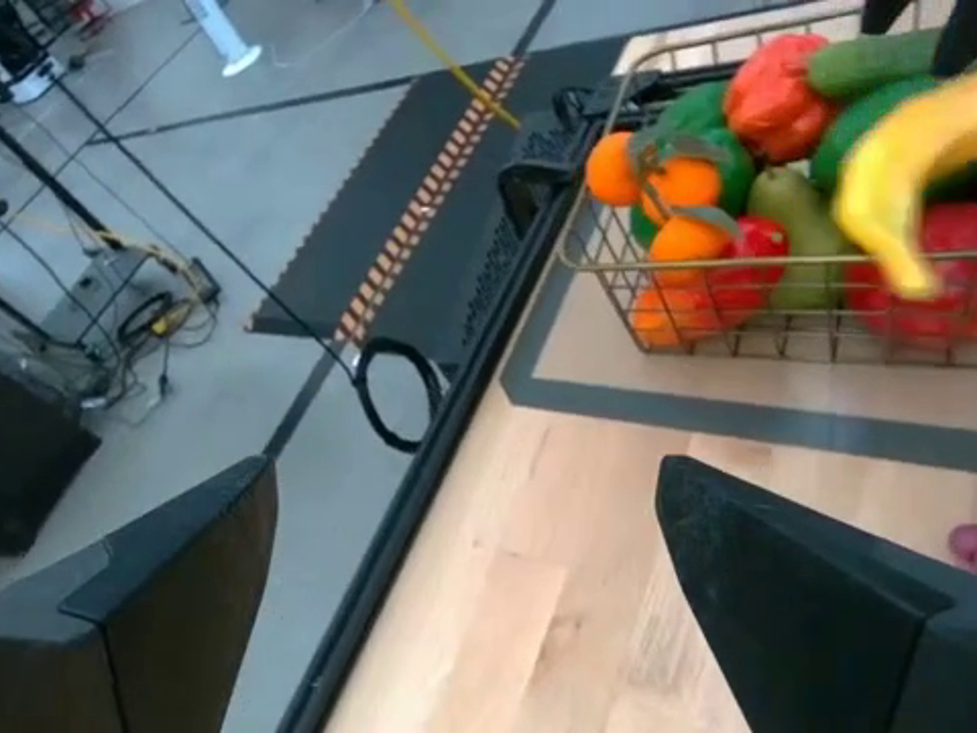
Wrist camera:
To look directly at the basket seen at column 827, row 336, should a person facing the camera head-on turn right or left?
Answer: Left
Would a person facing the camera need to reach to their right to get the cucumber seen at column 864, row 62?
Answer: No
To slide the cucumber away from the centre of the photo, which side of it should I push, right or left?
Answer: Left
